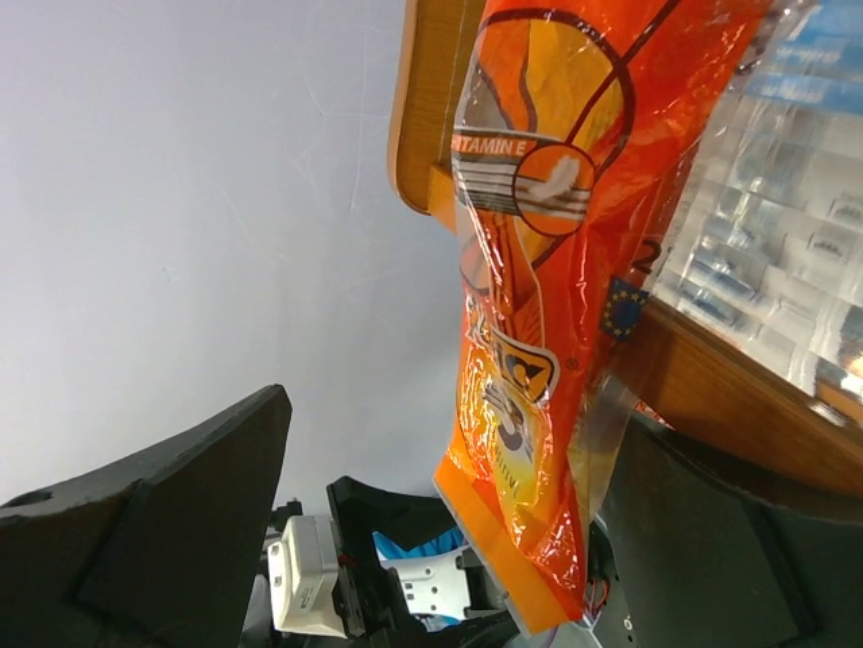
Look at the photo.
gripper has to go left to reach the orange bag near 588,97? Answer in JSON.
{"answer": false}
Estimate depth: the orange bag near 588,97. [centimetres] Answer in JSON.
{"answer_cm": 8.3}
